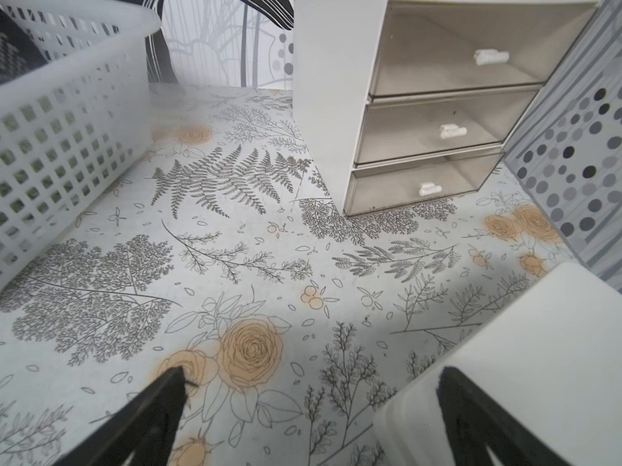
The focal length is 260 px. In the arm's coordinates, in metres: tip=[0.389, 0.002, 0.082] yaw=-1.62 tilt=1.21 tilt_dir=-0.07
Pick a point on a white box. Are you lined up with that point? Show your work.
White box: at (548, 363)
Going straight down, the gripper lands at: (303, 419)
Error right in the image ≈ 0.109 m
Error up in the image ≈ 0.014 m
Image right, in the arm's axes = (cos(yaw), sin(yaw)) = (cos(-1.62), sin(-1.62)) = (-0.049, -0.999)
Image up, in the arm's axes = (-sin(yaw), cos(yaw)) = (0.999, -0.049)
Move = error right * image right + error up * image up = 0.109 * (-0.049, -0.999) + 0.014 * (0.999, -0.049) = (0.009, -0.110) m
Goal = tip + move = (0.389, 0.002) + (0.009, -0.110) = (0.398, -0.108) m
Length of the move = sqrt(0.009^2 + (-0.110)^2) = 0.110 m
Lined up (within 0.02 m)? 0.110 >= 0.02, so no
